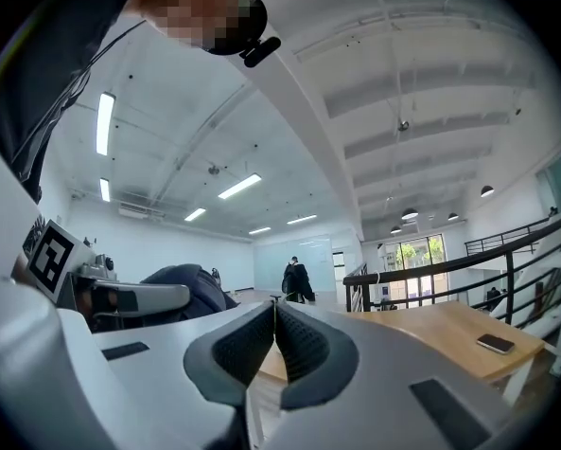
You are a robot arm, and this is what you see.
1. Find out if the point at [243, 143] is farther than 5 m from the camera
no
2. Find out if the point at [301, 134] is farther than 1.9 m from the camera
no
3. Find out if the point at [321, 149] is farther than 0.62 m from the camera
yes
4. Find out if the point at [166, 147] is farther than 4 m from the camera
no
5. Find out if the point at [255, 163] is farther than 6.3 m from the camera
no
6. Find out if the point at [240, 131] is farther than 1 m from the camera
yes
